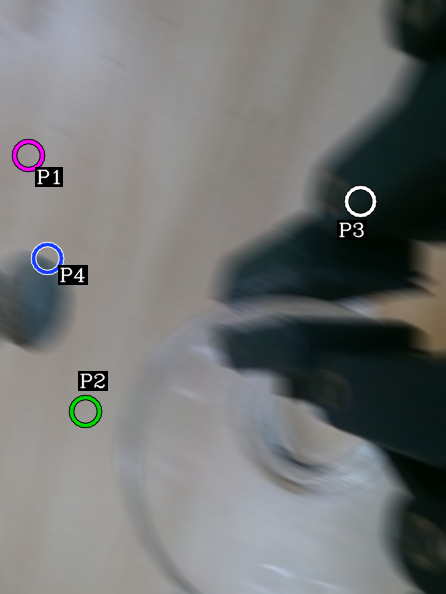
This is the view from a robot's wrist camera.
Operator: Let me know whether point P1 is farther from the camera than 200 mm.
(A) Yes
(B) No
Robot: A
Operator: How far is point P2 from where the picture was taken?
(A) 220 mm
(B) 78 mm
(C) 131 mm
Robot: A
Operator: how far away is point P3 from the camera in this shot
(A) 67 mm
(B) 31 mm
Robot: A
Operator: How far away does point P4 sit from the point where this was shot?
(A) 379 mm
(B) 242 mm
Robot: B
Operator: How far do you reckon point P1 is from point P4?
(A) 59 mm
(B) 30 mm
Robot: A
